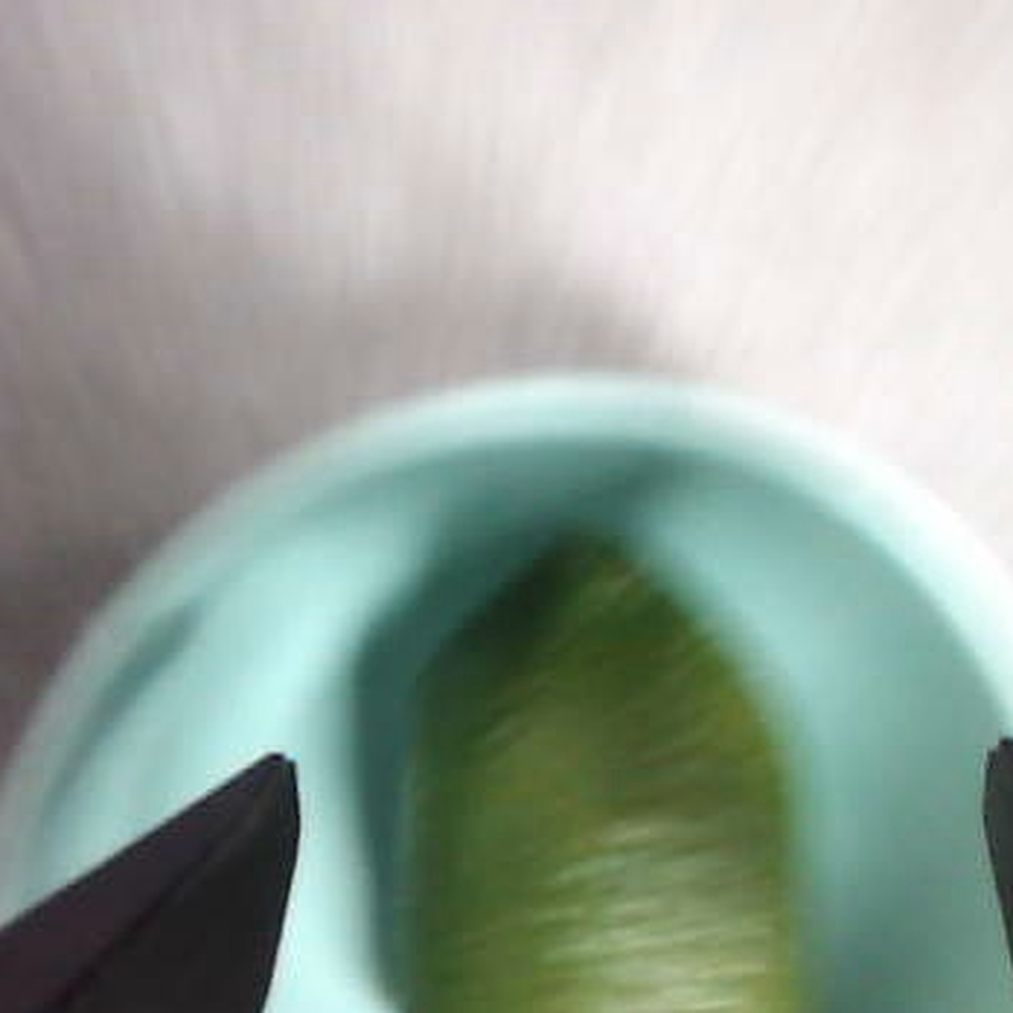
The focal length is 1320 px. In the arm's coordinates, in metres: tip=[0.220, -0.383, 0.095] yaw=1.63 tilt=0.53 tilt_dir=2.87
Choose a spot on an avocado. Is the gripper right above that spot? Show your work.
Avocado: at (604, 900)
Where the gripper would land: (609, 760)
Error right in the image ≈ -0.001 m
Error up in the image ≈ -0.015 m
Image right, in the arm's axes = (cos(yaw), sin(yaw)) = (cos(1.63), sin(1.63)) = (-0.059, 0.998)
Image up, in the arm's axes = (-sin(yaw), cos(yaw)) = (-0.998, -0.059)
Move = error right × image right + error up × image up = -0.001 × (-0.059, 0.998) + (-0.015) × (-0.998, -0.059) = (0.015, 0.000) m
Goal = tip + move = (0.220, -0.383) + (0.015, 0.000) = (0.235, -0.383) m
Distance to move = √(0.015² + 0.000²) = 0.015 m
Lined up (within 0.02 m)? 0.015 < 0.02, so yes
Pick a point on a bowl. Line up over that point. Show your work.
Bowl: at (569, 406)
Where the gripper would land: (609, 760)
Error right in the image ≈ -0.006 m
Error up in the image ≈ 0.039 m
Image right, in the arm's axes = (cos(yaw), sin(yaw)) = (cos(1.63), sin(1.63)) = (-0.059, 0.998)
Image up, in the arm's axes = (-sin(yaw), cos(yaw)) = (-0.998, -0.059)
Move = error right × image right + error up × image up = -0.006 × (-0.059, 0.998) + 0.039 × (-0.998, -0.059) = (-0.039, -0.008) m
Goal = tip + move = (0.220, -0.383) + (-0.039, -0.008) = (0.181, -0.391) m
Distance to move = √((-0.039)² + (-0.008)²) = 0.040 m
Lined up to begin with (within 0.02 m)? 0.040 ≥ 0.02, so no
